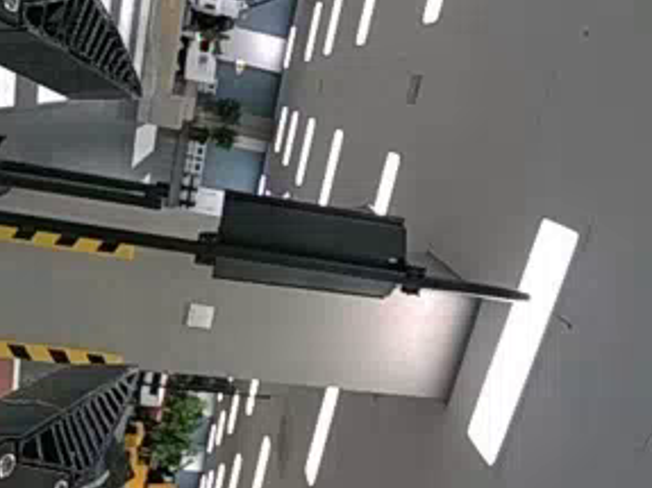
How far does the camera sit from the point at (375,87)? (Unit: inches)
approximately 205.1 inches
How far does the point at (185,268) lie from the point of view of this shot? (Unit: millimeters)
approximately 2364 millimeters
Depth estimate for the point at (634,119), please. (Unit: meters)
approximately 1.934 meters
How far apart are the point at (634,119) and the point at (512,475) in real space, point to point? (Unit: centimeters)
approximately 165.1 centimeters
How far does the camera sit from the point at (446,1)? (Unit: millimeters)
approximately 3803 millimeters
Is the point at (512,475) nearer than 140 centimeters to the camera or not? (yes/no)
no
